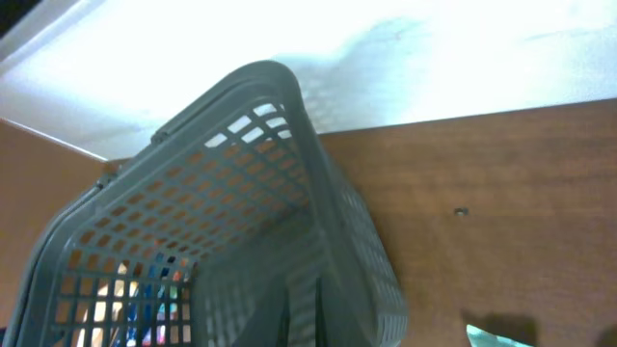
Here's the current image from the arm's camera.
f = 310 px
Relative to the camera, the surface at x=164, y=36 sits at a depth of 41 cm.
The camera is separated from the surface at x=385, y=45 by 36 cm.
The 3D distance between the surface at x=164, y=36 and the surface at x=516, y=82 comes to 45 cm.
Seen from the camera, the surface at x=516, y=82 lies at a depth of 37 cm.
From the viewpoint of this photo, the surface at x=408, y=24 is 33 cm away.
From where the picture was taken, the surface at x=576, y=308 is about 32 cm away.
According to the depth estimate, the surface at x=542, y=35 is 31 cm from the camera.
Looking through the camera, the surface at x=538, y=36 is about 31 cm away.
